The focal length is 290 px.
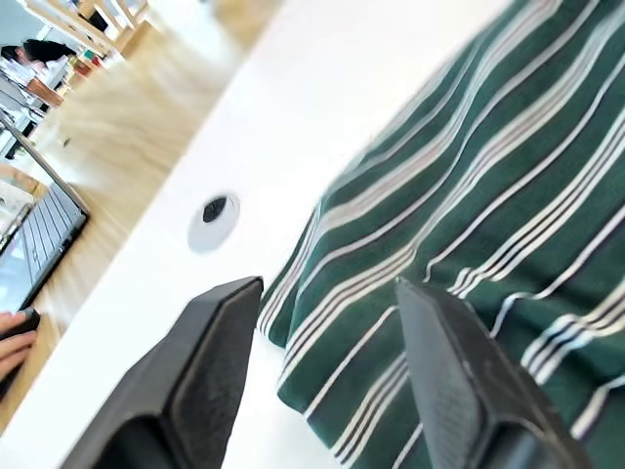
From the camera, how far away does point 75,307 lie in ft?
1.07

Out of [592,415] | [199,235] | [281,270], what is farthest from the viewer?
[199,235]

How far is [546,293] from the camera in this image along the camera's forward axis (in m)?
0.11

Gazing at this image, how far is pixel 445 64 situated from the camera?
19.2cm

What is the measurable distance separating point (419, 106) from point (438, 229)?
0.09m

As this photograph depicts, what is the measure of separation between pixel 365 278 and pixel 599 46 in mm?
161

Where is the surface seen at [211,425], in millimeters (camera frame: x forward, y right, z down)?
(64, -23, 37)

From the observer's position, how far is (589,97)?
13.4 centimetres

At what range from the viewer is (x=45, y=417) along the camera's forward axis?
0.882 ft

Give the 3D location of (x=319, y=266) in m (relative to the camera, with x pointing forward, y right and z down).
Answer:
(0.166, 0.000, 0.007)

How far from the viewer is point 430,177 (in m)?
0.16

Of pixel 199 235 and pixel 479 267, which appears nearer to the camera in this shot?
pixel 479 267

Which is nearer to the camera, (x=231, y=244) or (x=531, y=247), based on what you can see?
(x=531, y=247)

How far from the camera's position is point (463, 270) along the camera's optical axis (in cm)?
13.3

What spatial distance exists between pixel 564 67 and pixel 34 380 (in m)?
0.50

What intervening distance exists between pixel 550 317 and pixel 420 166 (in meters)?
0.10

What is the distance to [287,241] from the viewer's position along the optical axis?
0.663 feet

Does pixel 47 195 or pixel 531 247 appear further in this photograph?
pixel 47 195

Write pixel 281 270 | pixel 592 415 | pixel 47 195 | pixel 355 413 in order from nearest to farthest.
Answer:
pixel 592 415 → pixel 355 413 → pixel 281 270 → pixel 47 195

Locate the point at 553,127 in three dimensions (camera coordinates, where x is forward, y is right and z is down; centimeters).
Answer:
(13.8, 10.9, -5.9)

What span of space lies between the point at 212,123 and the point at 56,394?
0.31 m

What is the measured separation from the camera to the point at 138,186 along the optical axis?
0.38 metres

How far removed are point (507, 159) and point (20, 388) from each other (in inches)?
19.48
